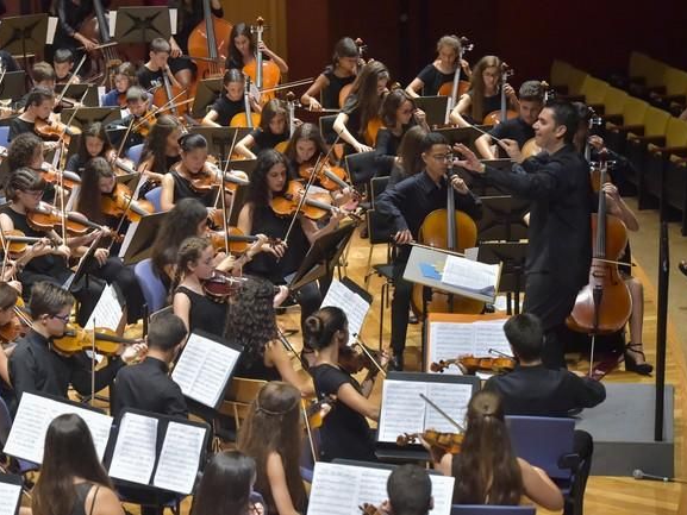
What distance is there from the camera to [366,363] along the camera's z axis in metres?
10.3

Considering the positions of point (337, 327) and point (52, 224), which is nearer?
point (337, 327)

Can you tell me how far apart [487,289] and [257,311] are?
4.85ft

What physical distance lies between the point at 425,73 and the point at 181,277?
7504 millimetres

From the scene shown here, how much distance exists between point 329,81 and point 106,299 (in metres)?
7.70

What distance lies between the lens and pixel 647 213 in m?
19.7

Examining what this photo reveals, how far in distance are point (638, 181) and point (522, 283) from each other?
6640 mm

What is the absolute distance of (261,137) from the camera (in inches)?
647

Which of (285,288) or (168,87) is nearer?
(285,288)

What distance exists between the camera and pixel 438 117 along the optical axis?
1712 cm

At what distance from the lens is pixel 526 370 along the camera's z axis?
9.51 metres

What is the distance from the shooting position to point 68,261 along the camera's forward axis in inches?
551

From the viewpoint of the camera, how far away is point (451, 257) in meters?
11.6

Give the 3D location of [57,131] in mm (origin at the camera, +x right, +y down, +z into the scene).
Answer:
(-1937, -856, 17340)

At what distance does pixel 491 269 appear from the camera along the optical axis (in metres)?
11.6

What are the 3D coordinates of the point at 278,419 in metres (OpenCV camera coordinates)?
(-0.22, 0.55, 8.68)

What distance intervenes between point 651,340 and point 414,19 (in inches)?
495

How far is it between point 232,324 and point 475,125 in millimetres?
6946

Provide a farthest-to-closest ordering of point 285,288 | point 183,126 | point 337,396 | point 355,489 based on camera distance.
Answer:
1. point 183,126
2. point 285,288
3. point 337,396
4. point 355,489

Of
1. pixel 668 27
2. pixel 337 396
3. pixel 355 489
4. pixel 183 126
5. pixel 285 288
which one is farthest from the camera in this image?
pixel 668 27

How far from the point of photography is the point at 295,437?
8.74 m

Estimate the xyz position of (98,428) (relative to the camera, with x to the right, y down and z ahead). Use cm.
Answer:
(-83, 58, 871)

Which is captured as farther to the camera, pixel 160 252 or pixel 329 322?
pixel 160 252
